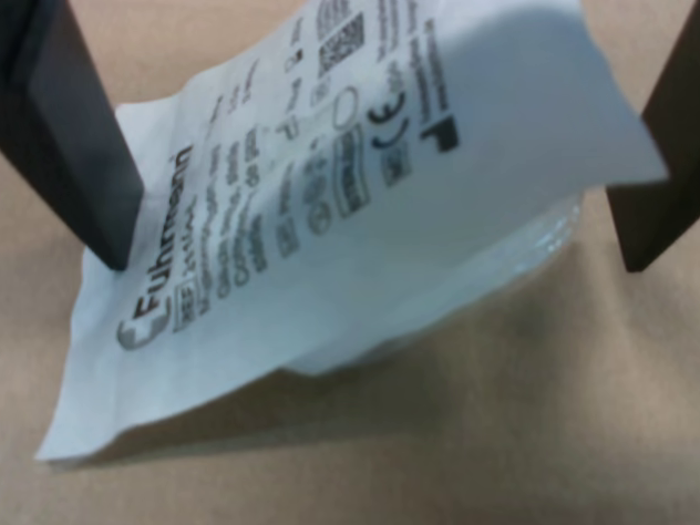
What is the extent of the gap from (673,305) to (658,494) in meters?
0.036

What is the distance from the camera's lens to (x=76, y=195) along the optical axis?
100 mm

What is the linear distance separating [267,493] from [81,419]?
0.032 m

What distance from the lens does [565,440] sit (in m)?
0.113

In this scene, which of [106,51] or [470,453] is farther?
[106,51]

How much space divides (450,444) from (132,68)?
10.4 cm

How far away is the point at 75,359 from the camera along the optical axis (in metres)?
0.115

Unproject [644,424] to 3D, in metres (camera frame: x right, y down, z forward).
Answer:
(0.049, 0.027, 0.115)

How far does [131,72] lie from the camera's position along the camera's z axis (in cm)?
15.0

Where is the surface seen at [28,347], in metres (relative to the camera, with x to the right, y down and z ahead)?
(-0.052, 0.014, 0.113)

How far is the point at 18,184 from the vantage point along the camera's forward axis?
0.438 ft

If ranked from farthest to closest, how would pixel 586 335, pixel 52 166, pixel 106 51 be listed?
pixel 106 51
pixel 586 335
pixel 52 166

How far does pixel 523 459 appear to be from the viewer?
11.0 centimetres

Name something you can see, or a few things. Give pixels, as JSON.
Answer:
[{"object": "white cotton packet", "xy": [360, 220]}]

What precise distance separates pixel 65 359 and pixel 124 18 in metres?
0.085

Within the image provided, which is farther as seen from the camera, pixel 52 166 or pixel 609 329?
pixel 609 329

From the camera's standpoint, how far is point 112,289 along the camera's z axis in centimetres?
12.0

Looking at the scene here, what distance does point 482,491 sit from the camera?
0.107m
